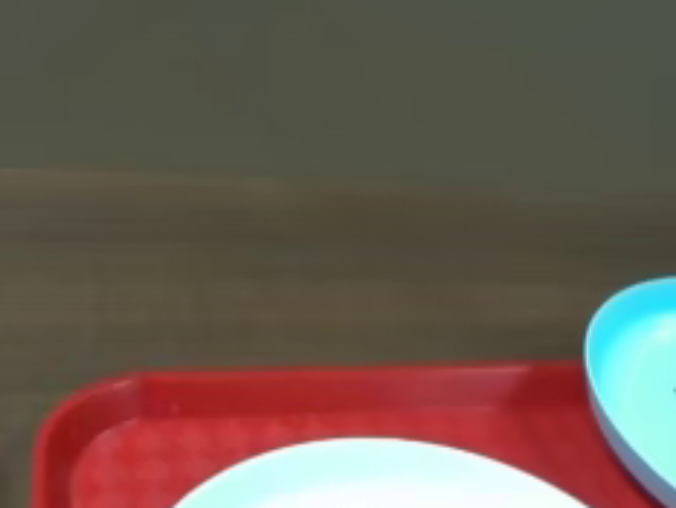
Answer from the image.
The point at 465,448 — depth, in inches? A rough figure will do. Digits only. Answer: 16
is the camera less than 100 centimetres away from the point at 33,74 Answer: yep
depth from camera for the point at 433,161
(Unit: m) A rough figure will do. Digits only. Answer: 0.65
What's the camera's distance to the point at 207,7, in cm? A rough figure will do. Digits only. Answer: 57
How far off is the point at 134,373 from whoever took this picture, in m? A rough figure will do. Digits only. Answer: 0.39
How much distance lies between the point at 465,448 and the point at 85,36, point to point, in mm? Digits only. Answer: 335
